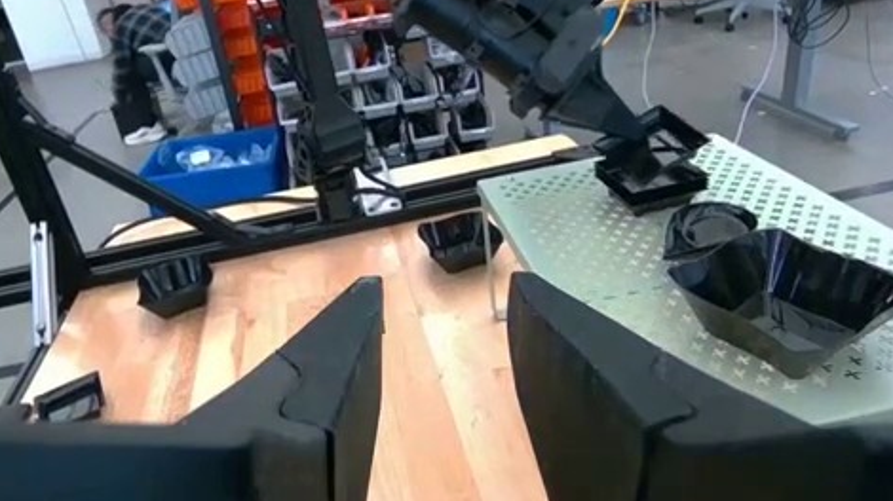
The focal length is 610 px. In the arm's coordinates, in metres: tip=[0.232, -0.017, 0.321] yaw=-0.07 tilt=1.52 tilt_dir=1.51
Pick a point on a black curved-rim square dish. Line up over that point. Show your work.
Black curved-rim square dish: at (789, 300)
Where the gripper would land: below the image
Error right in the image: about 0.196 m
Error up in the image: about 0.204 m
Image right, in the arm's axes = (cos(yaw), sin(yaw)) = (cos(-0.07), sin(-0.07)) = (0.998, -0.070)
Image up, in the arm's axes = (-sin(yaw), cos(yaw)) = (0.070, 0.998)
Move = error right * image right + error up * image up = 0.196 * (0.998, -0.070) + 0.204 * (0.070, 0.998) = (0.210, 0.190) m
New position = tip + move = (0.232, -0.017) + (0.210, 0.190) = (0.442, 0.173) m
Length of the move = sqrt(0.210^2 + 0.190^2) = 0.283 m
Already lined up (within 0.02 m)? 0.283 >= 0.02, so no
